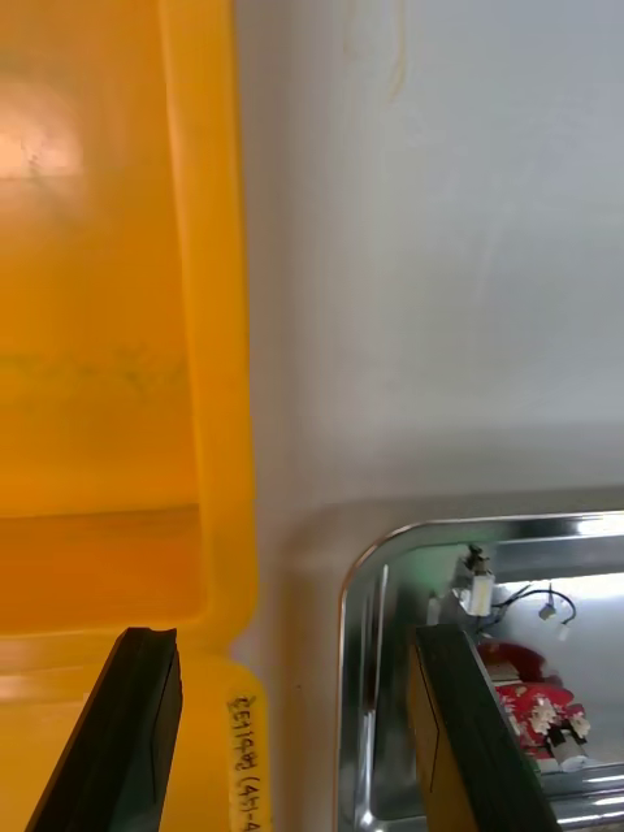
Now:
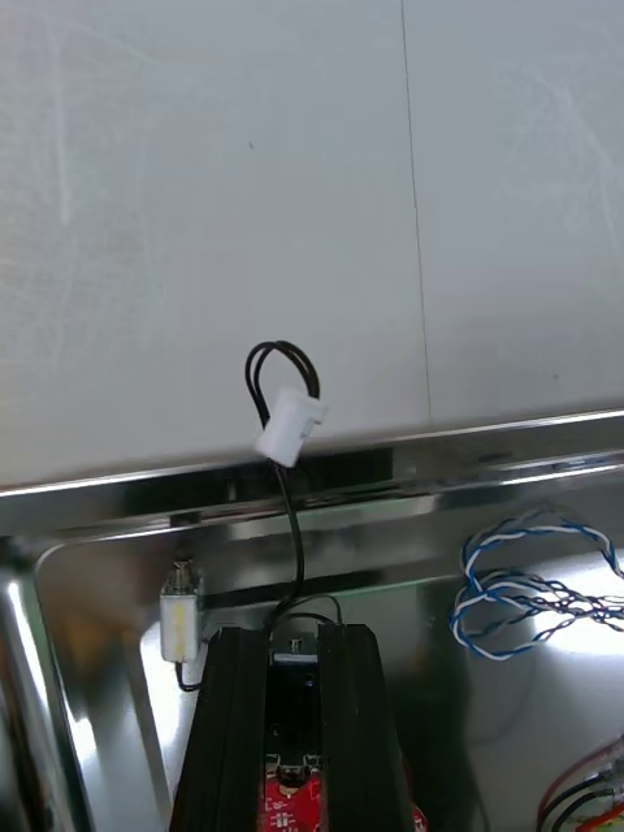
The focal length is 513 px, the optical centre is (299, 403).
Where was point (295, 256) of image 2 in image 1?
[596, 379]
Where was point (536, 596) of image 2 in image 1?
out of view
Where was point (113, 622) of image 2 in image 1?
[428, 588]
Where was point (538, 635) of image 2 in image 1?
out of view
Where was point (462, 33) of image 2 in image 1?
out of view
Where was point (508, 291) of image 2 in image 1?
out of view
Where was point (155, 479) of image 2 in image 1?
[529, 521]
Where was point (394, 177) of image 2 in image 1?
out of view
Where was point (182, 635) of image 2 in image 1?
[483, 600]
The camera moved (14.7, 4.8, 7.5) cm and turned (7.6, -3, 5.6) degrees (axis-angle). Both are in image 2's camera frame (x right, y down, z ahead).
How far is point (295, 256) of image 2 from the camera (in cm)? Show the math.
Match in image 1: (596, 379)
Lens distortion: small
Corrected for the turn = (596, 379) rotated by (-7.6, 3, -5.6) degrees = (632, 416)
Parallax in x = 632 - 295 = 337 px
Pixels from centre = 632 - 299 = 333 px
Depth = (focal length * move right - pixels from centre * move ahead) / parallax = (513 * 14.7 - 333 * 7.5) / 337 = (7541.1 - 2497.5) / 337 = 5043.6 / 337 = 15.0 cm
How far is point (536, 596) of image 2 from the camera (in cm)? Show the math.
Match in image 1: out of view, so can't triangulate
Depth ≈ 17.3 cm
